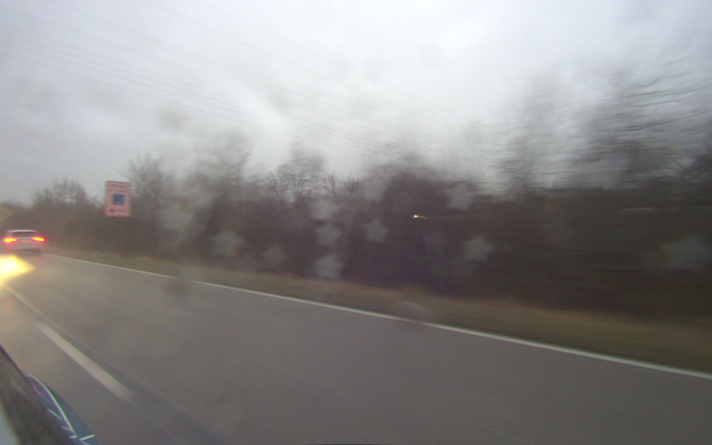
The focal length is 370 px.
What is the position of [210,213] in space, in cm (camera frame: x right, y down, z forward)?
(-739, -39, 1947)

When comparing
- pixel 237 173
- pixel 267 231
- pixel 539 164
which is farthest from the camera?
pixel 237 173

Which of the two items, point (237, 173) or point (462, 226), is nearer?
point (462, 226)

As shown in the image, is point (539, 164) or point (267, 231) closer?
point (539, 164)

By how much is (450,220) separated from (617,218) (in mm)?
4040

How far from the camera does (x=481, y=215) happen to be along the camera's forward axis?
1017 centimetres

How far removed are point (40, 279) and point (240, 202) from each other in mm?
8490

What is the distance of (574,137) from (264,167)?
15008 mm

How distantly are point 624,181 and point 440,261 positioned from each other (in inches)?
222

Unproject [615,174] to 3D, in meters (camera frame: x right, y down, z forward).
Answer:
(8.25, -1.41, 11.53)

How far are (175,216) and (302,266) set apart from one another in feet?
42.3

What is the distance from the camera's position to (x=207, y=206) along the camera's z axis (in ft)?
63.5

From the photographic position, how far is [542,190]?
11301mm

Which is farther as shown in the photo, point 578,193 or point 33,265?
point 33,265

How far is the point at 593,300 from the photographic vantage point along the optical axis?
8147 millimetres

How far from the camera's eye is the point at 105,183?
20.1 metres

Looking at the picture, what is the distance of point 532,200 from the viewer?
961cm

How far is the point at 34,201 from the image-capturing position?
52.5 metres

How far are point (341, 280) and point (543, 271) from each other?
6.35 meters

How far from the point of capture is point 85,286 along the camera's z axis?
10.3m

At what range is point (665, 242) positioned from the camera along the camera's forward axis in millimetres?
7762

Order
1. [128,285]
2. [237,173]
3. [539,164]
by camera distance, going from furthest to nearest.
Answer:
[237,173]
[539,164]
[128,285]

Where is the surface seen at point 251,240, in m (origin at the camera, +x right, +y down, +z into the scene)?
(-4.36, 0.80, 16.36)
